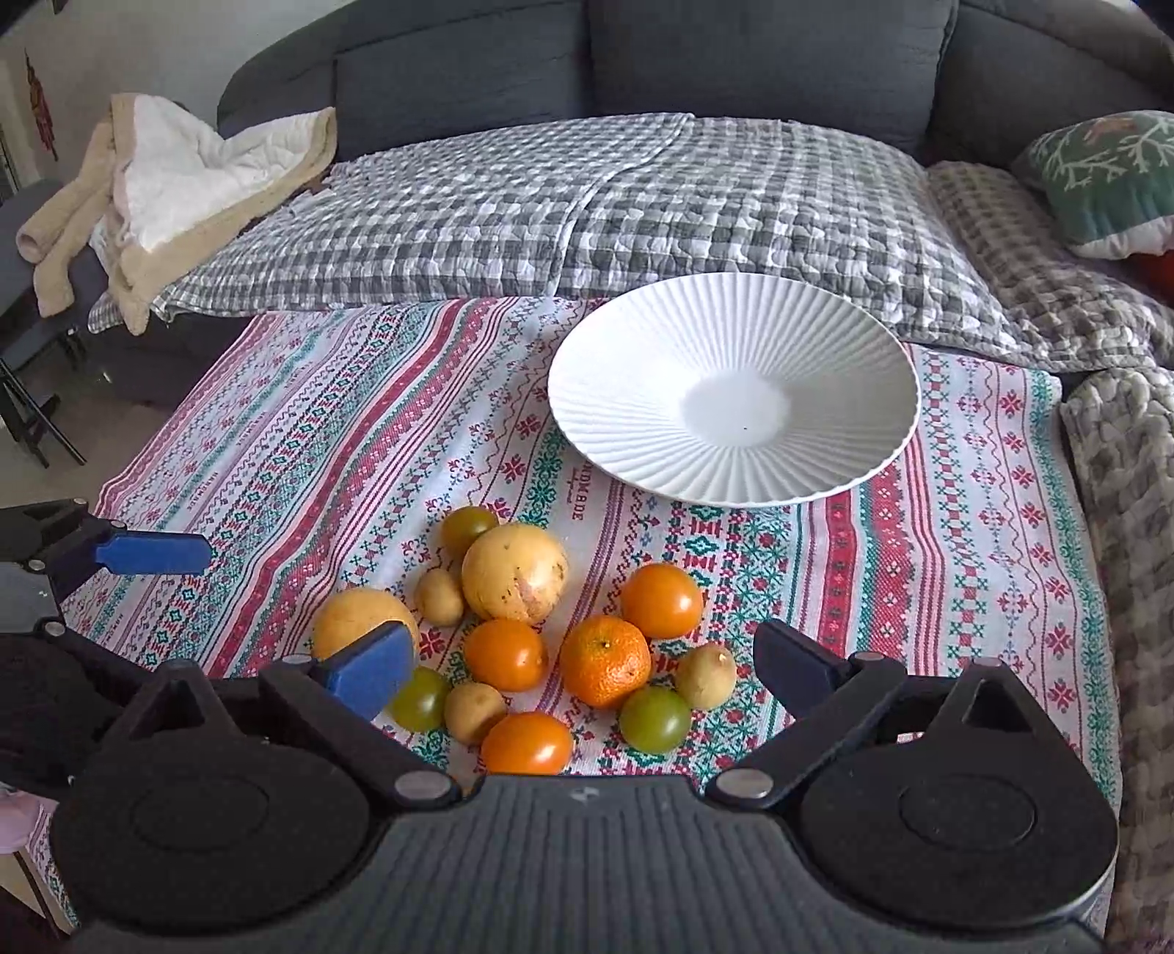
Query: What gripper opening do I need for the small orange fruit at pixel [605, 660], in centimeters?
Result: Around 3.8 centimeters.
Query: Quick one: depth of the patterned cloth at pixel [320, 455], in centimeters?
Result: Around 36.4 centimeters.
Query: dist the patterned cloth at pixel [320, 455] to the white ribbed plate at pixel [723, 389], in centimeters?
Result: Around 28.4 centimeters.
